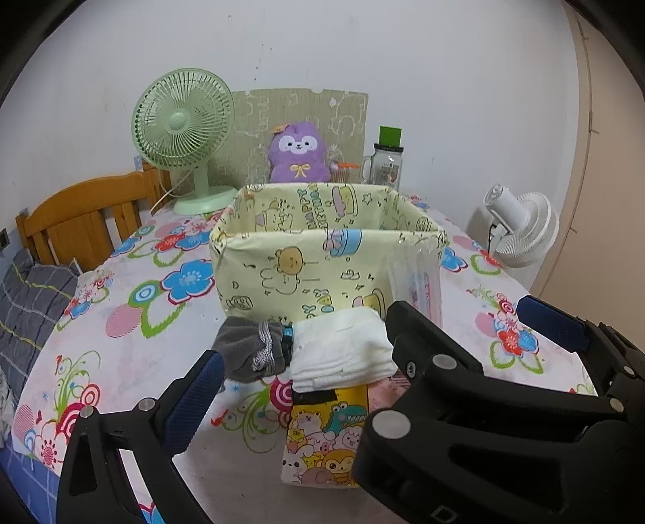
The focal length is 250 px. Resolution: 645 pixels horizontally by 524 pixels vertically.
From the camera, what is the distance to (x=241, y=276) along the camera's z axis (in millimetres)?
182

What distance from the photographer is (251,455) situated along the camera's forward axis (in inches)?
5.20

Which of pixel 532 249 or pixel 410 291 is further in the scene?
pixel 532 249

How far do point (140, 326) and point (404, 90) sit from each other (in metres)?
0.789

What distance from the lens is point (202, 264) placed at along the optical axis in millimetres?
316

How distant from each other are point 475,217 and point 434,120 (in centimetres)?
40.0

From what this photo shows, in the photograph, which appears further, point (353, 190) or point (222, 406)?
point (353, 190)

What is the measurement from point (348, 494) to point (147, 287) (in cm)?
32.0

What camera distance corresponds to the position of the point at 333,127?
0.576m

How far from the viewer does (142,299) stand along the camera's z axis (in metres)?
0.249

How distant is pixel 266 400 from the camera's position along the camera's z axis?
0.169 meters

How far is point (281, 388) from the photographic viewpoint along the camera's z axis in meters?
0.179

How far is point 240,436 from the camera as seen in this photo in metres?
0.143

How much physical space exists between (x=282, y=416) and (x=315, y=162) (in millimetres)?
519

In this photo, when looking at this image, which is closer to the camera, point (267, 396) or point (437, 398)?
point (437, 398)

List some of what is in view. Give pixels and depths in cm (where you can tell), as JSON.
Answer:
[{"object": "green desk fan", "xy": [186, 137], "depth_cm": 35.0}, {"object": "folded white cloth", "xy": [343, 351], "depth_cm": 14.7}, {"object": "yellow cartoon-print fabric bin", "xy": [306, 274], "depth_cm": 19.0}, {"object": "purple plush", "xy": [298, 153], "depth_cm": 50.9}, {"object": "wooden headboard", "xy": [85, 218]}, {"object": "glass jar", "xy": [385, 165]}]

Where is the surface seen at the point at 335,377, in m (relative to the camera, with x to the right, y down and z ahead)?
(0.006, 0.056, 0.137)

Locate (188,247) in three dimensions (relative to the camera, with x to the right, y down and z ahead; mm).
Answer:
(-221, -55, 357)
